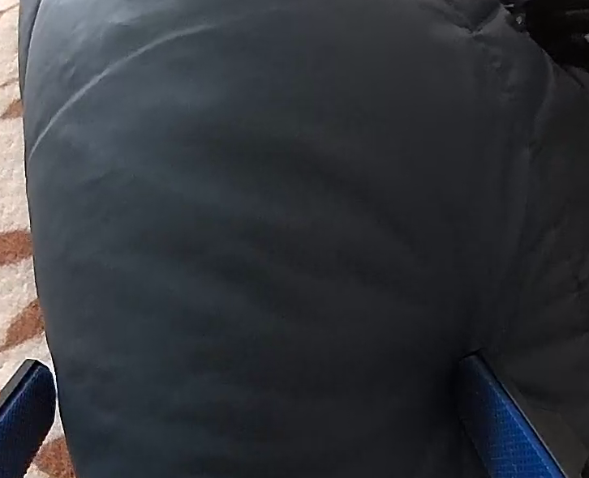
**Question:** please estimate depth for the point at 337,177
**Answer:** Roughly 3.9 in from the viewpoint.

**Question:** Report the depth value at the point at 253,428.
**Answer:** Approximately 3.6 in.

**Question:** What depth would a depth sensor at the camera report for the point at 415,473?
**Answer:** 4.1 in or so.

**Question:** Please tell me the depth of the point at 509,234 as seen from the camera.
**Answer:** Its depth is about 4.5 in.

